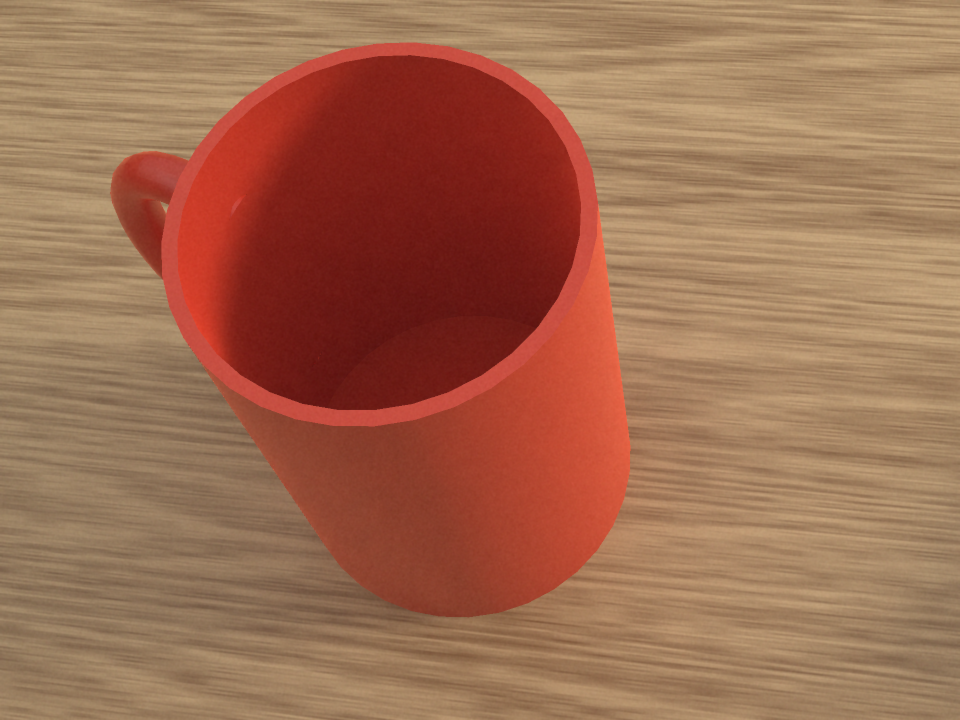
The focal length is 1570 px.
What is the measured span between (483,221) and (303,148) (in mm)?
51

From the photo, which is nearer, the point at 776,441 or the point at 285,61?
the point at 776,441

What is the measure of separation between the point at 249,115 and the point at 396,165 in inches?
1.69

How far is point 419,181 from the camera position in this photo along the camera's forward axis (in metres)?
0.338

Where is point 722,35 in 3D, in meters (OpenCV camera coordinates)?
(0.066, -0.088, 0.426)

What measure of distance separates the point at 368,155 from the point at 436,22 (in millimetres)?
126

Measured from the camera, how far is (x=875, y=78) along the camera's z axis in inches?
16.26

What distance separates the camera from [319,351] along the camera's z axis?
1.221ft

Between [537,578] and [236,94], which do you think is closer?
[537,578]

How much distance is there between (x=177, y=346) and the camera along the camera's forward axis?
16.01 inches

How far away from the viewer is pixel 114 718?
1.198 feet

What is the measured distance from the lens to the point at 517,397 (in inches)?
10.79

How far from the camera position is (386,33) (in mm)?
442

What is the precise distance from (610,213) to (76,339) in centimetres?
14.3

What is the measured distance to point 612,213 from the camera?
15.99 inches

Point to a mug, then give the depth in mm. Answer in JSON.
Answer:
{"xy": [402, 295], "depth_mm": 380}

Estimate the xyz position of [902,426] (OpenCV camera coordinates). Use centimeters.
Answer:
(10.0, 1.6, 37.0)

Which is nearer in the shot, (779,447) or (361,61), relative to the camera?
(361,61)
